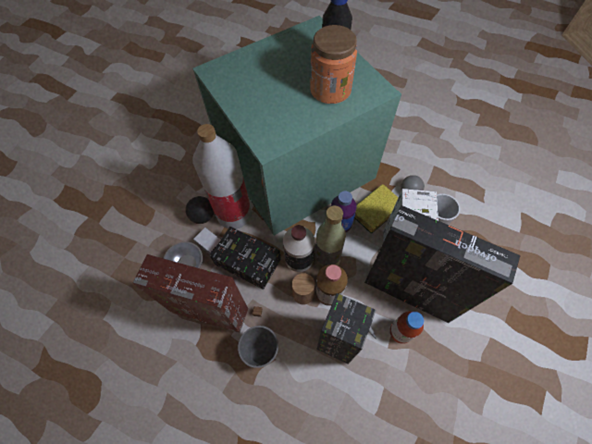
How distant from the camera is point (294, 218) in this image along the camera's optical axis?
0.900m

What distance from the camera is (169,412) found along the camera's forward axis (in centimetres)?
73.8

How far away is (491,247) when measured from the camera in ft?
1.923

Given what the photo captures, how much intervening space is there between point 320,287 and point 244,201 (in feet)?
0.864

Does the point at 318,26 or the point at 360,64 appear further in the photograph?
the point at 318,26

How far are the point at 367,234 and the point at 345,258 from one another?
8.5 centimetres

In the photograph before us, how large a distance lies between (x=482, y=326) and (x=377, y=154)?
44.5cm

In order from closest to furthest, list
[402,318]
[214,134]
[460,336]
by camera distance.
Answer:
[214,134] < [402,318] < [460,336]

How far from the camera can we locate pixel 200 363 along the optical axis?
77.9cm

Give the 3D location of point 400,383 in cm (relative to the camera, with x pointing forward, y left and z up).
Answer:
(75.4, -21.2, -32.8)

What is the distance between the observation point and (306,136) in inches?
26.74

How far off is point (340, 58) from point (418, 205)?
0.309 metres

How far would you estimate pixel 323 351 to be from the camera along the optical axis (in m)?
0.765

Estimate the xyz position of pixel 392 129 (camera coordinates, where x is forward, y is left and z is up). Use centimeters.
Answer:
(105.8, -27.5, 26.5)

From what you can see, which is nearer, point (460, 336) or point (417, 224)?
point (417, 224)

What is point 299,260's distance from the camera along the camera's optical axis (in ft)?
2.626

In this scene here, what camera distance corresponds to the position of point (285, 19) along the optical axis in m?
1.286
